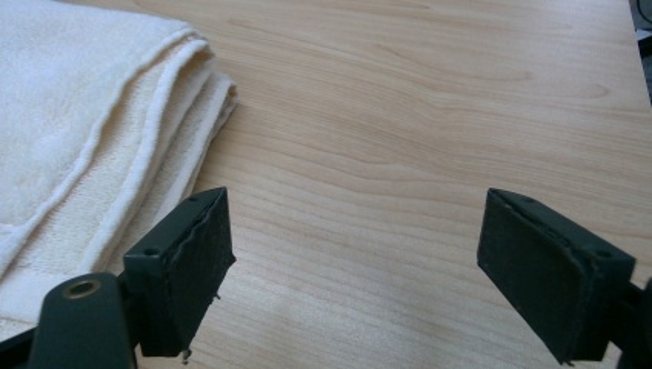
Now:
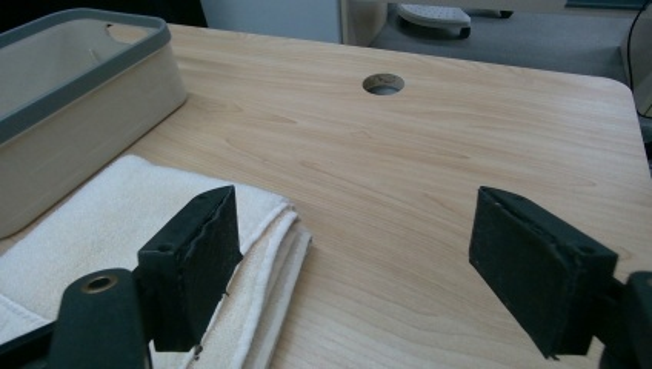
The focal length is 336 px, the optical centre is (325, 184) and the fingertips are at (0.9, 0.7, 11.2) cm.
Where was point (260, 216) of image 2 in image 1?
[153, 40]
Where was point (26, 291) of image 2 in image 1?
out of view
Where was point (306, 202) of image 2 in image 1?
[235, 60]
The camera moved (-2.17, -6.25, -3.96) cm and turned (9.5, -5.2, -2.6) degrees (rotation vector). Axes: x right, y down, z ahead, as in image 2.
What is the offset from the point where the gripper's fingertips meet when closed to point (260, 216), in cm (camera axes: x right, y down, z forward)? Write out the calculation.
In image 1: (153, 40)
Lens distortion: small
Corrected for the turn = (153, 40) rotated by (-9.5, 5.2, 2.6) degrees = (203, 100)
Disparity in y = 100 − 216 = -116 px
Pixels from centre = 100 − 184 = -84 px
Depth = (focal length × move down − pixels from centre × move ahead) / disparity = (336 × (-6.25) − (-84) × (-3.96)) / (-116) = (-2100 − 332.64) / (-116) = -2432.64 / (-116) = 21.0 cm
Right of the camera = (x − centre x) × depth / focal length = (260 − 325) × 21.0 / 336 = -4.1 cm
Down from the camera = (y − centre y) × depth / focal length = (216 − 184) × 21.0 / 336 = 2.0 cm
Offset = (right, down, depth) − fingertips = (-4.1, 2.0, 21.0) − (0.9, 0.7, 11.2) = (-5.0, 1.3, 9.8) cm
If I closed now, would that point be between the fingertips? no
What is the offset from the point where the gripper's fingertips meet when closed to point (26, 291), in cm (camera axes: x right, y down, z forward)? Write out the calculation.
In image 1: out of view, so can't triangulate
Depth ≈ 18.3 cm
Right of the camera = (x − centre x) × depth / focal length = (26 − 325) × 18.3 / 336 = -16.3 cm
Down from the camera = (y − centre y) × depth / focal length = (291 − 184) × 18.3 / 336 = 5.8 cm
Offset = (right, down, depth) − fingertips = (-16.3, 5.8, 18.3) − (0.9, 0.7, 11.2) = (-17.2, 5.1, 7.1) cm
If I closed now, would that point be between the fingertips? no
